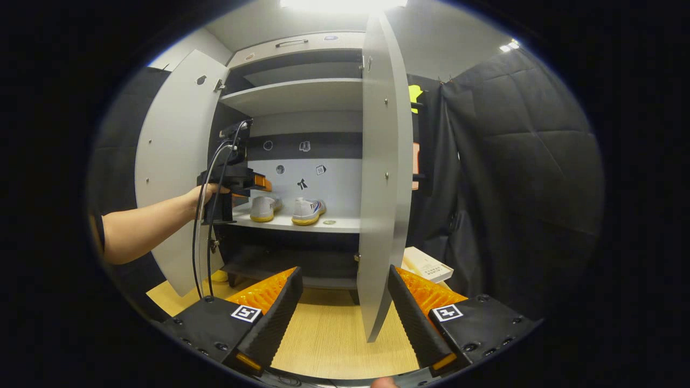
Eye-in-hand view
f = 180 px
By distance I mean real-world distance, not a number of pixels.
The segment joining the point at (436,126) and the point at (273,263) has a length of 123.1 cm.
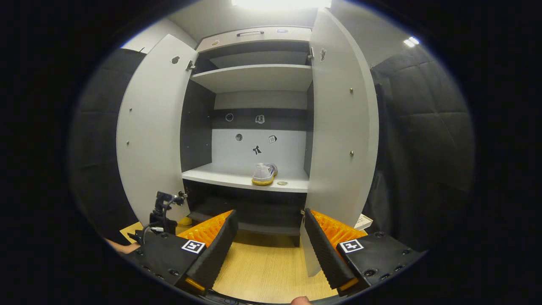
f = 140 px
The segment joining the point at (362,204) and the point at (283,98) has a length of 61.9 cm.
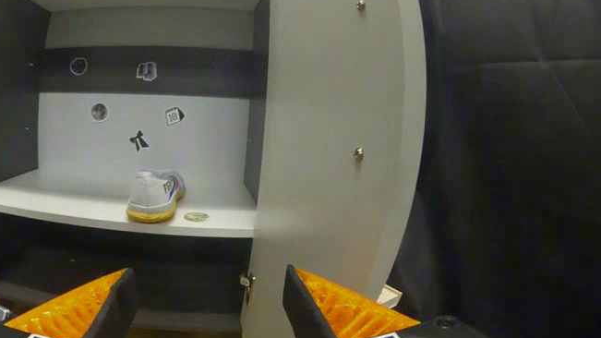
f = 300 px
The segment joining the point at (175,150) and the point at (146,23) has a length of 32.7 cm.
